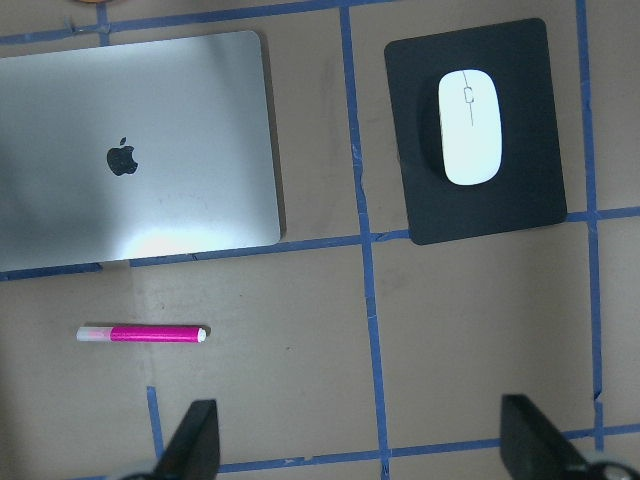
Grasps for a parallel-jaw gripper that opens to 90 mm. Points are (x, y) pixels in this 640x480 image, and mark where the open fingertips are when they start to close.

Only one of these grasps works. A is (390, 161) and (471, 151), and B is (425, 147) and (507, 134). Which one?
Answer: B

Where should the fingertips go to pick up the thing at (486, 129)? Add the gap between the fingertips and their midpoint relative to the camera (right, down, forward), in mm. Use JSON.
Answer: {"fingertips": [[426, 133], [504, 126]], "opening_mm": 79, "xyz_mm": [145, -111, 470]}

